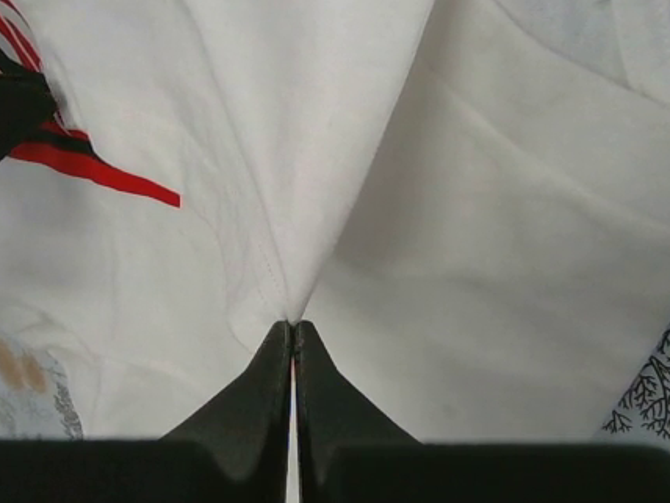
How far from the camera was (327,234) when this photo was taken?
0.154m

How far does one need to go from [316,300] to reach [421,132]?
0.231ft

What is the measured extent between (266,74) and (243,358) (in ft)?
0.371

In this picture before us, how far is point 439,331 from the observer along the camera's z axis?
7.11 inches

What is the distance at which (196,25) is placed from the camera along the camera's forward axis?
185 mm

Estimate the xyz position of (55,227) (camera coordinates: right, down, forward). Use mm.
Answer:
(-139, -12, 297)

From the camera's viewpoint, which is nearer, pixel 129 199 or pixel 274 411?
pixel 274 411

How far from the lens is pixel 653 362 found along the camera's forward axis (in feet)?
0.482

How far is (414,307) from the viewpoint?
183mm

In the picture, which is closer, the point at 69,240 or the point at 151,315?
the point at 151,315

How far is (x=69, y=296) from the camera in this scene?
0.311 m

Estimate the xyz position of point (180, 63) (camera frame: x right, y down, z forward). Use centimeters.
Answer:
(-5.2, -6.4, 20.6)

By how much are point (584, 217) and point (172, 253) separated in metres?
0.157

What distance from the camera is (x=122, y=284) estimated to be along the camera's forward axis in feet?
0.900

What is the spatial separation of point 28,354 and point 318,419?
1.154 feet

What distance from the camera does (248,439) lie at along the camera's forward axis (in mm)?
78

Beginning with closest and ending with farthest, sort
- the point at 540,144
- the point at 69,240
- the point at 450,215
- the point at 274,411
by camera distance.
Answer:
the point at 274,411 → the point at 540,144 → the point at 450,215 → the point at 69,240

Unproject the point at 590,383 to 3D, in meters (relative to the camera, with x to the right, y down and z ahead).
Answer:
(0.064, 0.033, 0.158)

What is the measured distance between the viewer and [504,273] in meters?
0.162

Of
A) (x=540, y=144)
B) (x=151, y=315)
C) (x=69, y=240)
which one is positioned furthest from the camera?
(x=69, y=240)

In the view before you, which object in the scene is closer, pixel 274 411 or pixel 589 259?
pixel 274 411

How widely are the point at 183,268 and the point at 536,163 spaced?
0.478 ft

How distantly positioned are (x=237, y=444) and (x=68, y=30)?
0.699ft
